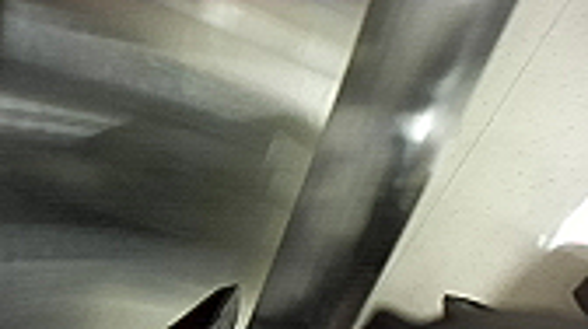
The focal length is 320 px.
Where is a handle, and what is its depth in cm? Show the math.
Pixel: (369, 176)
Endpoints: (327, 131), (424, 179)
Span in pixels = sqrt((424 - 327)**2 + (179 - 131)**2) = 108 px
Real span ~ 4.4 cm
Distance = focal length * real span / span in pixels = 320 * 4.4 / 108 = 13.0 cm
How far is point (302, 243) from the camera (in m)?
0.137
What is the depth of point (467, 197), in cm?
78.6
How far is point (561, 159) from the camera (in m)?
0.643
